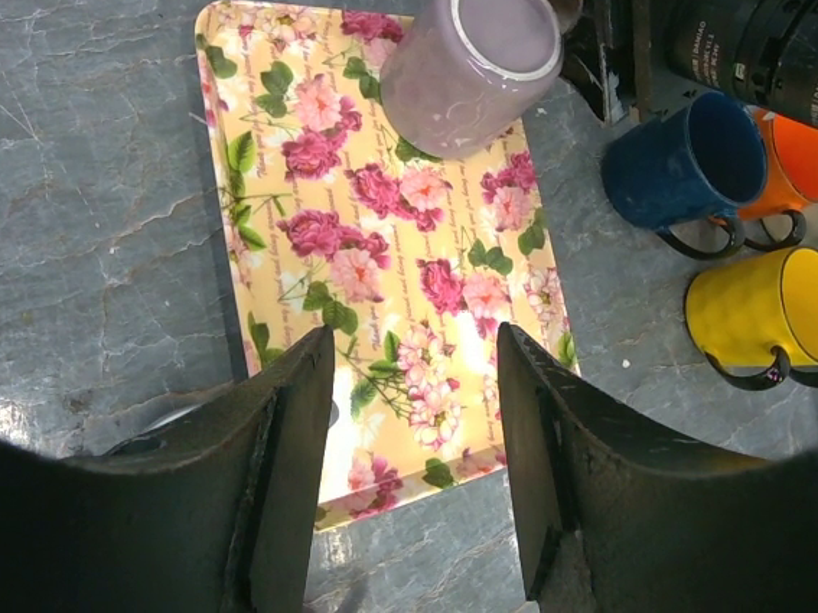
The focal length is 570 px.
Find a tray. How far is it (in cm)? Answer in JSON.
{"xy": [387, 268], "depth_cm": 34.2}
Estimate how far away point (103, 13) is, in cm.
29.9
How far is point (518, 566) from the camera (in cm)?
34.9
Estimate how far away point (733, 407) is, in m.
0.470
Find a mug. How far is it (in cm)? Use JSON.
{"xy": [472, 58], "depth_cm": 29.3}
